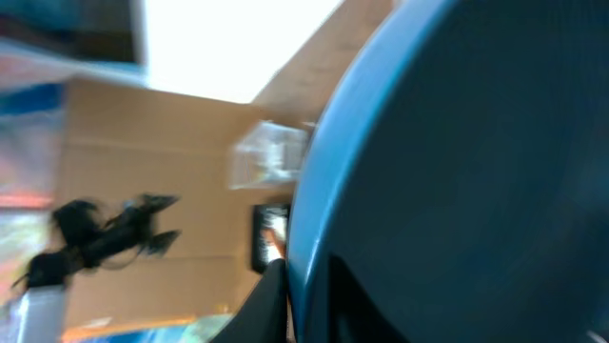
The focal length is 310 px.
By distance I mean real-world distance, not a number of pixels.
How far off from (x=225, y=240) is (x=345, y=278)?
117.2 centimetres

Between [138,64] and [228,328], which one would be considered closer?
[228,328]

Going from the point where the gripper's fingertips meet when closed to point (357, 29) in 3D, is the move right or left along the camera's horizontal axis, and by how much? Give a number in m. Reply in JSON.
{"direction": "right", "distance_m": 0.100}

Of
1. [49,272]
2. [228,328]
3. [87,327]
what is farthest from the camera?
[87,327]

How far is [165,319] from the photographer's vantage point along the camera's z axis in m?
1.07

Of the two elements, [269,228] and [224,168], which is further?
[224,168]

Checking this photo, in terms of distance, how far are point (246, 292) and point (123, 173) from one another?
1.935 ft

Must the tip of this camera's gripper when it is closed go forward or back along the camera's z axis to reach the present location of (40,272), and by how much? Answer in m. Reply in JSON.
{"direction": "forward", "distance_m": 0.420}

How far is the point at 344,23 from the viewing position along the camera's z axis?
59.1 cm

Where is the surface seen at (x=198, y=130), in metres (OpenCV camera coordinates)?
(-0.396, -0.154, 1.182)

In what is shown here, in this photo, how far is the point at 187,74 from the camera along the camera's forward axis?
1.02 metres

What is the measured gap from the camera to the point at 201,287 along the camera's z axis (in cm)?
112.8

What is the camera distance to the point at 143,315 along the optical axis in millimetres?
1046

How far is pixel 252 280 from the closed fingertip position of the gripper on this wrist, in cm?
98.3

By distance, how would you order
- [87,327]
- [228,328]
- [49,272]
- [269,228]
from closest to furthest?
[228,328], [49,272], [269,228], [87,327]

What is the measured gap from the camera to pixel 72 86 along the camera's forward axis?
101.5 cm

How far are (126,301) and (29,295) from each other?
59.6 centimetres

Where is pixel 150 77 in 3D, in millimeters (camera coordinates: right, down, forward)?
(-521, -319, 1060)

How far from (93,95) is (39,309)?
773 mm

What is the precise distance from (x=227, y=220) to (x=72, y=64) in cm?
74.2

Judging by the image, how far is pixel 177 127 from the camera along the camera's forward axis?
1150 mm

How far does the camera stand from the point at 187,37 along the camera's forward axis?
79.2 cm

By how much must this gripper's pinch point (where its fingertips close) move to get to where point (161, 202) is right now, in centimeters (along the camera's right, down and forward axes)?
(-30.0, 3.4, 56.3)

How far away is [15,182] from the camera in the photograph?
3.033ft

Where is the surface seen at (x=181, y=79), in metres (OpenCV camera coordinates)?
(-0.414, -0.311, 1.058)

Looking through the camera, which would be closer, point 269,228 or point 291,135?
point 291,135

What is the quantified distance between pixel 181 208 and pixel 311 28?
77.3 centimetres
